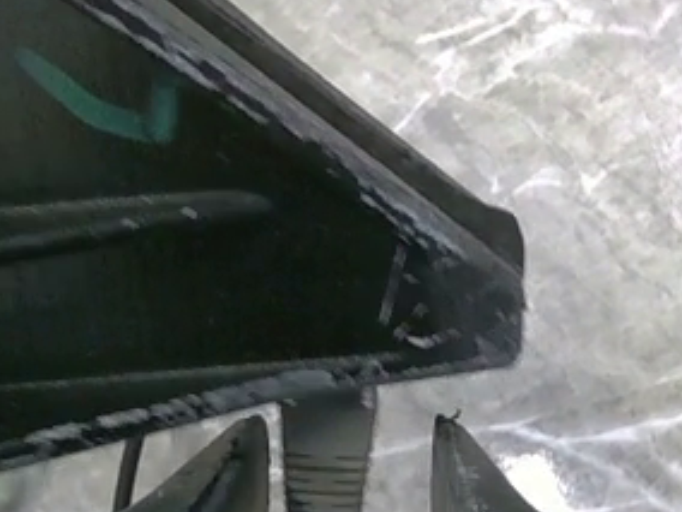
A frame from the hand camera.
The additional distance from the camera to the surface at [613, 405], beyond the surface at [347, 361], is fifteen centimetres.
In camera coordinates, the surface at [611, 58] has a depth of twenty-nine centimetres.
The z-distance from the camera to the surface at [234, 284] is eleven centimetres.
